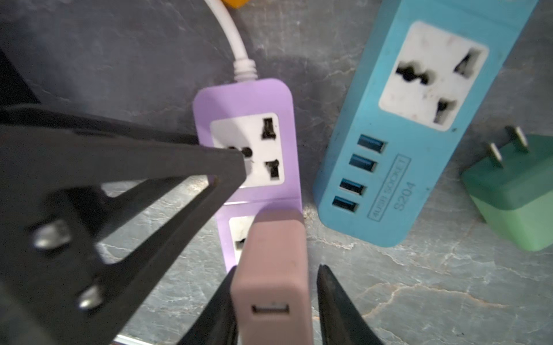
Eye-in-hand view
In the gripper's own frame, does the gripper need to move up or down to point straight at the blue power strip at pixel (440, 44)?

Up.

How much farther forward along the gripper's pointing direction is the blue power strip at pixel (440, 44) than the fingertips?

0.03 meters.

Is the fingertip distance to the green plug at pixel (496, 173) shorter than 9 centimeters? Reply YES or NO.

NO.

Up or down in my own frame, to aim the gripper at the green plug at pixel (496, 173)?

Up.

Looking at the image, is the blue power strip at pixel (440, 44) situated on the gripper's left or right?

Right.

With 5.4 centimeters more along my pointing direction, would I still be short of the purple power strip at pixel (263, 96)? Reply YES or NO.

NO.

